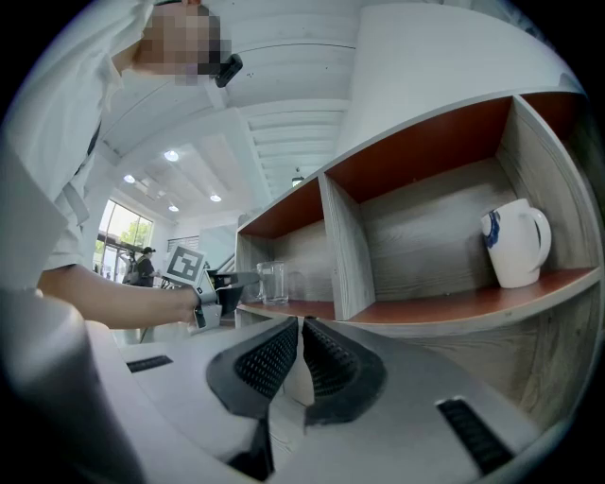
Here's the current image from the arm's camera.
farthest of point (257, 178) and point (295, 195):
Point (257, 178)
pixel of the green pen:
Green pen not found
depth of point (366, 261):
25 cm
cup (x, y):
(269, 282)
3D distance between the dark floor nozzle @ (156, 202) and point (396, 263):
Not in frame
